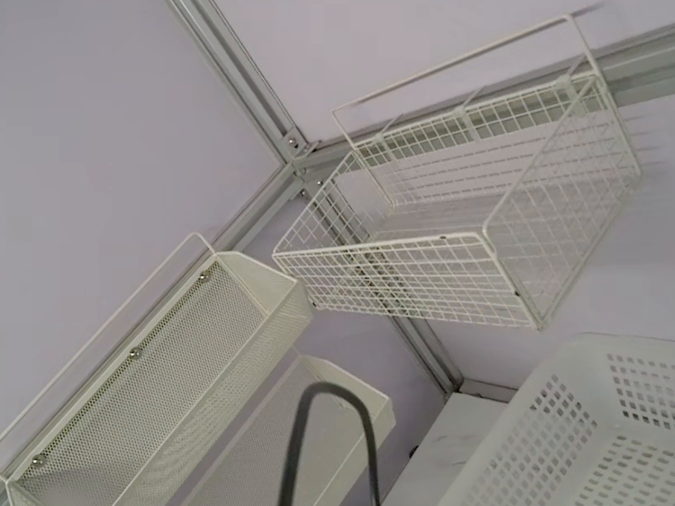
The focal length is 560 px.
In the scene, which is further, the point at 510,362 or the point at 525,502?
the point at 510,362

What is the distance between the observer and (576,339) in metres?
0.64

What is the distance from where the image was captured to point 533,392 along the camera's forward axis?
2.056ft

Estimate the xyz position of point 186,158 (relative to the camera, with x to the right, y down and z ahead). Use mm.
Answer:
(-180, -102, 648)

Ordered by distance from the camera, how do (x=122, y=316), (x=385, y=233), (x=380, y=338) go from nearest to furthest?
(x=122, y=316) → (x=385, y=233) → (x=380, y=338)

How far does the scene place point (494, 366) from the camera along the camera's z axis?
0.81 meters

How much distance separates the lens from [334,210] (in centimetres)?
75.4

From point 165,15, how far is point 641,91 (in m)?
0.48

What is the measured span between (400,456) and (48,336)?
52.9 cm

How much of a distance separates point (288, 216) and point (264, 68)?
0.17 meters

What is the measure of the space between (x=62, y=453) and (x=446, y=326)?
52.3cm

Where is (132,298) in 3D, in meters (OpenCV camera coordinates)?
(-0.229, 0.048, 0.594)

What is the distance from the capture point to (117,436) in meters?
0.57

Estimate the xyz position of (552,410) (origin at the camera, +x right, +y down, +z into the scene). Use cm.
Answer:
(22.8, 16.2, 63.2)

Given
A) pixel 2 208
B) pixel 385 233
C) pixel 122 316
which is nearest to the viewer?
pixel 2 208

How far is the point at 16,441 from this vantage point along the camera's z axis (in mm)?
524

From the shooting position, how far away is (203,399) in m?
0.48

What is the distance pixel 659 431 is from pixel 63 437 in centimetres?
61.7

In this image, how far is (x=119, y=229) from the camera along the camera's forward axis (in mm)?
599

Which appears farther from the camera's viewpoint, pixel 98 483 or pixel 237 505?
pixel 237 505

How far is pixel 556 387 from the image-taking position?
0.64 metres

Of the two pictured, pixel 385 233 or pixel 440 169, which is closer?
pixel 440 169

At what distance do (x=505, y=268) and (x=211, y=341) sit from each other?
387 millimetres
